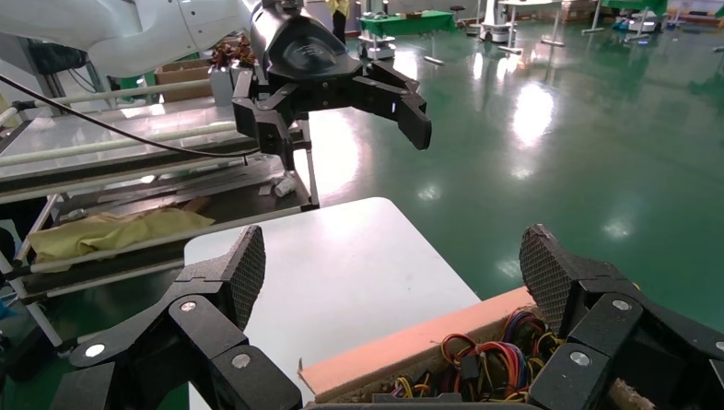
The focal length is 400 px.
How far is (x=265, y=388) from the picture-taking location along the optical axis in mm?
76

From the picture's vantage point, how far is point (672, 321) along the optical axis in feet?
0.304

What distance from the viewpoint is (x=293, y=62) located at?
33.4cm

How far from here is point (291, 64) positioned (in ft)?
1.094

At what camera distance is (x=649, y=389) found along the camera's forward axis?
0.094 meters

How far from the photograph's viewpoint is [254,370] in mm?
80

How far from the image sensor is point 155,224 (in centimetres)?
114.9
